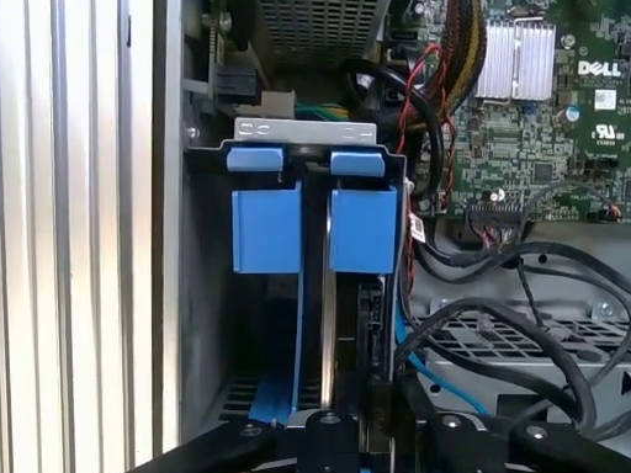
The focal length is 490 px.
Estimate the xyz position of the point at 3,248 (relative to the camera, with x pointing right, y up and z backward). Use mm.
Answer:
(-194, -7, -308)

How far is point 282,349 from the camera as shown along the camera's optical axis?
299 millimetres

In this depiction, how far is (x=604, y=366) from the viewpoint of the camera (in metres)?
0.218

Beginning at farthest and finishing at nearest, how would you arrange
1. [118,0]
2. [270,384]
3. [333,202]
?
[118,0]
[270,384]
[333,202]

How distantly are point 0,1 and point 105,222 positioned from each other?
0.472 ft

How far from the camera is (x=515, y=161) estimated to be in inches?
11.40

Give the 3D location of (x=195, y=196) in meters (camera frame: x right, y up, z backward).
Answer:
(-0.038, 0.013, -0.156)

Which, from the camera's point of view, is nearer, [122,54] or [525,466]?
[525,466]

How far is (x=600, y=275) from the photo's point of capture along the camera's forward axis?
0.304 metres

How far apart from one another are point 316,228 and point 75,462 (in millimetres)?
268

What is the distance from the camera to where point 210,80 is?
162 millimetres

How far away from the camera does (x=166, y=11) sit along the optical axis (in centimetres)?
13.7

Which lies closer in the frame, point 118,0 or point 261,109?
point 261,109

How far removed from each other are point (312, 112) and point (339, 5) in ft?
0.149

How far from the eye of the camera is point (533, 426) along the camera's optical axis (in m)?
0.102

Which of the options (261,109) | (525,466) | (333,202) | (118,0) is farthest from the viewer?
(118,0)

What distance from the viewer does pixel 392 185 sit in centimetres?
15.5

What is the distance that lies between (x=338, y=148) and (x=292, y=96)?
59 mm

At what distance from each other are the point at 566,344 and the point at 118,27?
0.320 metres

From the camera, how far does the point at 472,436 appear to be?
99 mm

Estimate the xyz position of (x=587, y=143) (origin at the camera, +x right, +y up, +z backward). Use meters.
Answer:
(0.166, 0.057, -0.289)

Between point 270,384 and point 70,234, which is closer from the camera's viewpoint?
point 270,384

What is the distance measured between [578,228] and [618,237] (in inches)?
1.14
